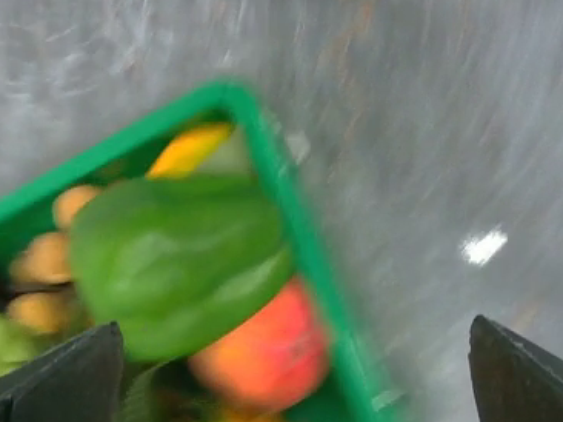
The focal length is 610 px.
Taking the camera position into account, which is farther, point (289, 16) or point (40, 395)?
point (289, 16)

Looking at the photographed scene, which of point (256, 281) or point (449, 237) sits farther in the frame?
point (449, 237)

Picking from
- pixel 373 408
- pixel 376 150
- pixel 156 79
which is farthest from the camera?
pixel 156 79

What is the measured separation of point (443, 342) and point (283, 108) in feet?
0.53

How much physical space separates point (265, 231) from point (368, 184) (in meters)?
0.10

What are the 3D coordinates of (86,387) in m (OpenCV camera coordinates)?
(-0.040, 0.037, 0.123)

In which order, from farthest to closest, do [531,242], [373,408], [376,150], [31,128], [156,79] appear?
[31,128] → [156,79] → [376,150] → [531,242] → [373,408]

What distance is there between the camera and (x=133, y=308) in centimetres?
24.3

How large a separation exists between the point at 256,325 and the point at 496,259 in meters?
0.13

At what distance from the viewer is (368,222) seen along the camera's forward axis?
33.8 cm

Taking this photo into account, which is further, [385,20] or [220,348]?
[385,20]

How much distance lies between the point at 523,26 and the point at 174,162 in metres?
0.18

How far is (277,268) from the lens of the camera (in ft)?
0.87

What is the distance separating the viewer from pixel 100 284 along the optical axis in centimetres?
24.1

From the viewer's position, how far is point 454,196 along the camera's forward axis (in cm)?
31.9

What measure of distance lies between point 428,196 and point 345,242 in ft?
0.18

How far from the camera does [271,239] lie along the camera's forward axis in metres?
0.26

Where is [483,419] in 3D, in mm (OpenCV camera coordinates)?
(46, 48, 132)

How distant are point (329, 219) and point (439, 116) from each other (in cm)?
8.2

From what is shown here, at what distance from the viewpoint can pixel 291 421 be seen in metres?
0.37

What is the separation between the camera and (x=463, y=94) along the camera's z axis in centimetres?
30.9

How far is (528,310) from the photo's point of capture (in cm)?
31.4

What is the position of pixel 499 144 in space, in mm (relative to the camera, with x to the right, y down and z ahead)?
(111, -34, 307)
